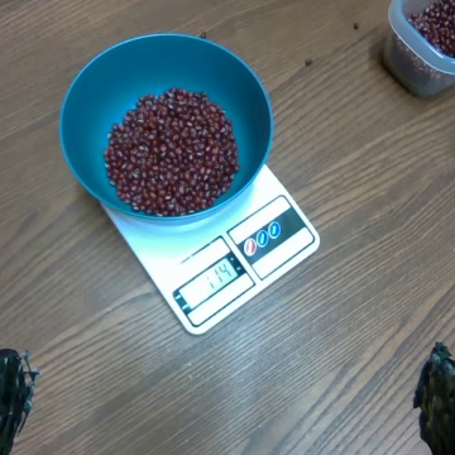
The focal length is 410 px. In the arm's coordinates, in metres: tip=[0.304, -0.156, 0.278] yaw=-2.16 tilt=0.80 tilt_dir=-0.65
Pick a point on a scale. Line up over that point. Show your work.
Scale: pixel (245, 258)
Spot straight below the gripper: (203, 374)
Offset right in the picture ≈ 0.035 m
Offset up in the picture ≈ 0.101 m
Picture right, in the arm's axes = (cos(yaw), sin(yaw)) = (cos(-2.16), sin(-2.16)) = (-0.556, -0.831)
Picture up, in the arm's axes = (-sin(yaw), cos(yaw)) = (0.831, -0.556)
Move = offset right × picture right + offset up × picture up = 0.035 × (-0.556, -0.831) + 0.101 × (0.831, -0.556) = (0.064, -0.085) m
Goal = tip + move = (0.304, -0.156) + (0.064, -0.085) = (0.368, -0.241) m
Length of the move = √(0.064² + (-0.085)²) = 0.106 m
Lined up before the move (within 0.02 m)? 0.106 ≥ 0.02, so no
